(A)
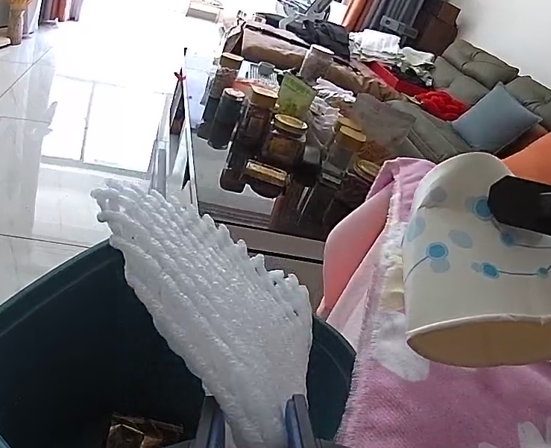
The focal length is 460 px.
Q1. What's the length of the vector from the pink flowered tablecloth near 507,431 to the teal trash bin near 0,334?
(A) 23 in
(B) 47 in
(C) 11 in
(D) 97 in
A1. (C)

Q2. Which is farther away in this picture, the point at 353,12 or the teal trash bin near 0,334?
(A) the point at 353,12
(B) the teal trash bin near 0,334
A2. (A)

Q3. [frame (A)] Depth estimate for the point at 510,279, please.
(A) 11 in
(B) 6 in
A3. (B)

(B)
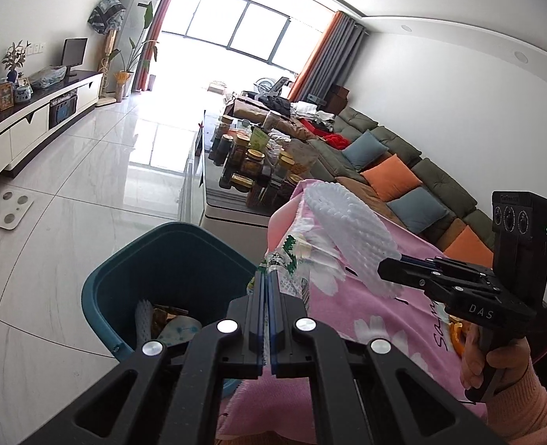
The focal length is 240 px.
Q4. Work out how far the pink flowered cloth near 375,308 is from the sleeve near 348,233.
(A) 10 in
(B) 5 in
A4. (B)

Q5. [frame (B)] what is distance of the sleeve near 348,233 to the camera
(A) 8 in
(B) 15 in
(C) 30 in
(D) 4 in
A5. (A)

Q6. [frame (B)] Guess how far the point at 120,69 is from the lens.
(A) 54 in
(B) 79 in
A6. (B)

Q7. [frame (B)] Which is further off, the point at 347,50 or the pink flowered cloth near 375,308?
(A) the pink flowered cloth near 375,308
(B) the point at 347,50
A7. (B)

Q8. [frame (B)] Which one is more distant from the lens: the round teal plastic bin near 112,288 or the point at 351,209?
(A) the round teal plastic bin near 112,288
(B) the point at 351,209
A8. (A)

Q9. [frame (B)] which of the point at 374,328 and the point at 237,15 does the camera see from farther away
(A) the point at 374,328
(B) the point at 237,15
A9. (B)

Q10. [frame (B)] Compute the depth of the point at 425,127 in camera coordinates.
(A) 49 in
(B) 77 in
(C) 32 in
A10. (B)

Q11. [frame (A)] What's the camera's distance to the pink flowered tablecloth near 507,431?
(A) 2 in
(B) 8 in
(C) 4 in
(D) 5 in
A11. (B)

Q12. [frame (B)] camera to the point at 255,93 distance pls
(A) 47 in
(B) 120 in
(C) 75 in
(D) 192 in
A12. (B)

